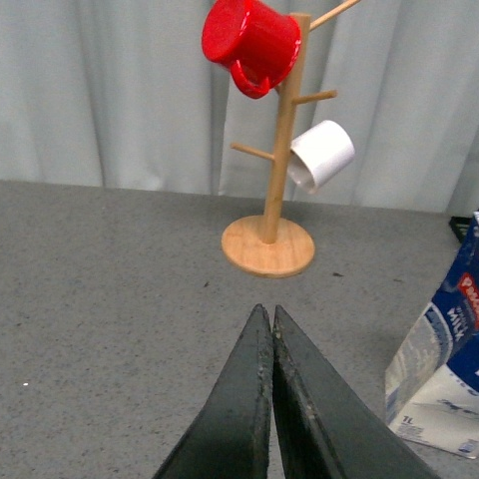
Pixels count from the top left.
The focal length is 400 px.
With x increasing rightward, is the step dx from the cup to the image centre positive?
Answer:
no
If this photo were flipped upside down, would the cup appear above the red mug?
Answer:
yes
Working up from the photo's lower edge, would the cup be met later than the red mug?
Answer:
no
